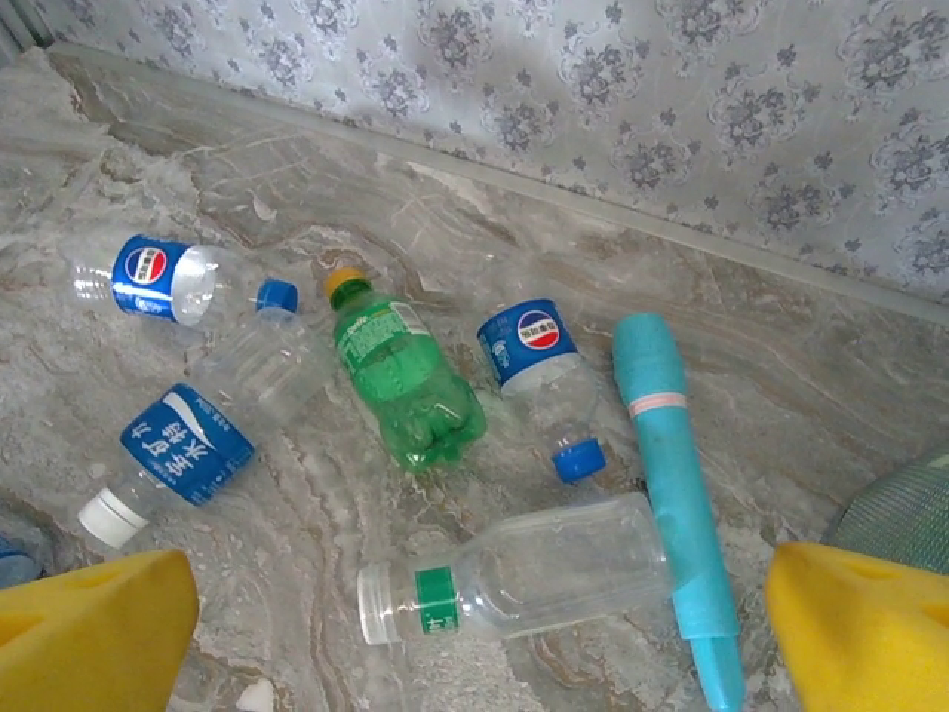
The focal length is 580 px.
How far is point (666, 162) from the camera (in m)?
0.468
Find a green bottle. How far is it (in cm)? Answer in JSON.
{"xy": [430, 414], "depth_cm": 32.9}
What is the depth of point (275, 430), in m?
0.363
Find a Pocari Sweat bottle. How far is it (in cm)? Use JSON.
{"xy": [202, 430], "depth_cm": 32.1}
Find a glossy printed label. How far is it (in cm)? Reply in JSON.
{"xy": [143, 270], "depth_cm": 38.0}
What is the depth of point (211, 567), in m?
0.343
